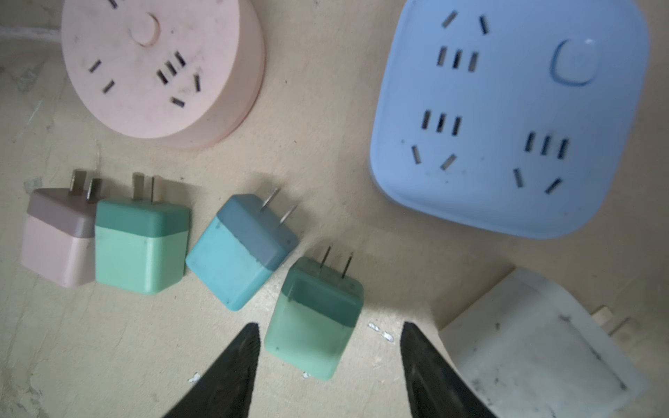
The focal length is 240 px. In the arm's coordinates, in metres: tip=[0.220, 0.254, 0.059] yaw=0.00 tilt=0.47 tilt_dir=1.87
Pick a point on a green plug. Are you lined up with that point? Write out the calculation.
Green plug: pixel (321, 296)
Where the gripper would land: (334, 315)
Offset right in the image ≈ -0.007 m
Offset up in the image ≈ 0.009 m
Image right, in the arm's axes = (cos(yaw), sin(yaw)) = (cos(0.00), sin(0.00)) = (1.000, 0.000)
Image up, in the arm's axes = (-sin(yaw), cos(yaw)) = (0.000, 1.000)
Move = offset right * image right + offset up * image up = -0.007 * (1.000, 0.000) + 0.009 * (0.000, 1.000) = (-0.007, 0.009) m
Goal = tip + move = (0.220, 0.254) + (-0.007, 0.009) = (0.213, 0.263) m
Length of the move = sqrt((-0.007)^2 + 0.009^2) = 0.011 m
Lined up (within 0.02 m)? 0.011 < 0.02, so yes
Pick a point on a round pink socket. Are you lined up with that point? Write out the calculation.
Round pink socket: pixel (166, 63)
Where the gripper would land: (334, 315)
Offset right in the image ≈ -0.082 m
Offset up in the image ≈ 0.117 m
Image right, in the arm's axes = (cos(yaw), sin(yaw)) = (cos(0.00), sin(0.00)) = (1.000, 0.000)
Image up, in the arm's axes = (-sin(yaw), cos(yaw)) = (0.000, 1.000)
Move = offset right * image right + offset up * image up = -0.082 * (1.000, 0.000) + 0.117 * (0.000, 1.000) = (-0.082, 0.117) m
Goal = tip + move = (0.220, 0.254) + (-0.082, 0.117) = (0.138, 0.371) m
Length of the move = sqrt((-0.082)^2 + 0.117^2) = 0.143 m
Lined up (within 0.02 m)? 0.143 >= 0.02, so no
